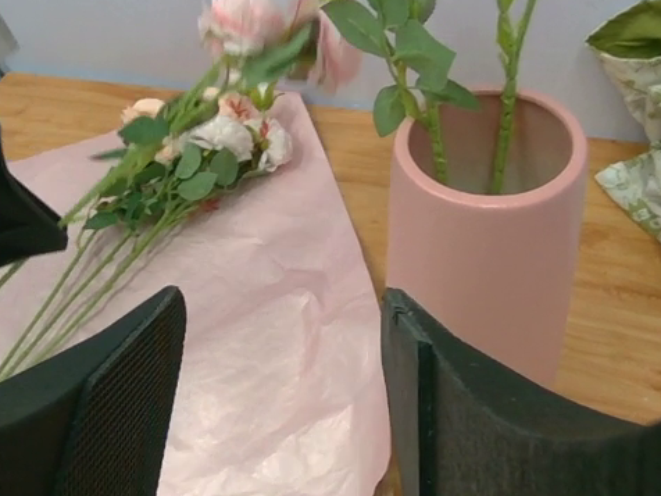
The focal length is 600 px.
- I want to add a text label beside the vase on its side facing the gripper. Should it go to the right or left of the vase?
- left
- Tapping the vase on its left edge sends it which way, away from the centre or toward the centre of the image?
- away from the centre
